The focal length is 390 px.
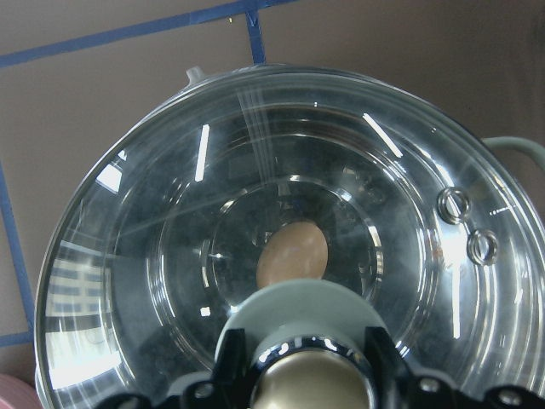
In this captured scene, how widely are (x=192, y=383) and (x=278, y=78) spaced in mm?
141

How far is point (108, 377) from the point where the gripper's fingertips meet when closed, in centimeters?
11.5

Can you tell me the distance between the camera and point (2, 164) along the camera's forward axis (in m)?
0.335

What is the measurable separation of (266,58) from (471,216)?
0.649 ft

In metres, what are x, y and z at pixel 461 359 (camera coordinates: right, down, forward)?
(0.102, 0.087, 0.218)

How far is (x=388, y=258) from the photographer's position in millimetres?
271

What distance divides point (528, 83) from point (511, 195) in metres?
0.177

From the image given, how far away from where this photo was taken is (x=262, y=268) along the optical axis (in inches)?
10.83

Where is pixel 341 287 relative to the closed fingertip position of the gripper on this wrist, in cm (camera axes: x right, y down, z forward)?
(1.5, -2.4, 0.4)

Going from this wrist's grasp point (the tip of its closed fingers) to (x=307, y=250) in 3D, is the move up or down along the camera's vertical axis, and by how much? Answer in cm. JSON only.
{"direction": "up", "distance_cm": 2.7}

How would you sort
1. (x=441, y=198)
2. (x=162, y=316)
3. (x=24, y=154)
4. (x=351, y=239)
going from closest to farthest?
(x=441, y=198) → (x=162, y=316) → (x=351, y=239) → (x=24, y=154)

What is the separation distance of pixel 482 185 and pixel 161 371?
0.208 meters

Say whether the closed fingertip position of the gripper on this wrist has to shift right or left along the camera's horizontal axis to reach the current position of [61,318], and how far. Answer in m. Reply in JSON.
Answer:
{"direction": "left", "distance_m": 0.116}

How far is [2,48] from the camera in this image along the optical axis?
0.327 m

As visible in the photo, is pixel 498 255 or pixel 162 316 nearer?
pixel 498 255

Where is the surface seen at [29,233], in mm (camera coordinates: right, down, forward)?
(-215, 27, 339)

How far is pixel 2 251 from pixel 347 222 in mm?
298

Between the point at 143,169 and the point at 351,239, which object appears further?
the point at 351,239

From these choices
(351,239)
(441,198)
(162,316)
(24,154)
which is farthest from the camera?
(24,154)

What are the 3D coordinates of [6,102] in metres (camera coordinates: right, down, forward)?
(-0.230, -0.084, 0.331)

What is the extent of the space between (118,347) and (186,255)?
0.238 ft

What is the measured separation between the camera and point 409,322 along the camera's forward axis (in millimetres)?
265

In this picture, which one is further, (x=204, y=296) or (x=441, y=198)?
(x=204, y=296)

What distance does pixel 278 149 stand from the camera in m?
0.252

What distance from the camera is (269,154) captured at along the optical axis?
0.254 meters

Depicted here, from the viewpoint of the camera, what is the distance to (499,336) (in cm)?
20.2

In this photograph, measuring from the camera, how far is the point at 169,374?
239 mm
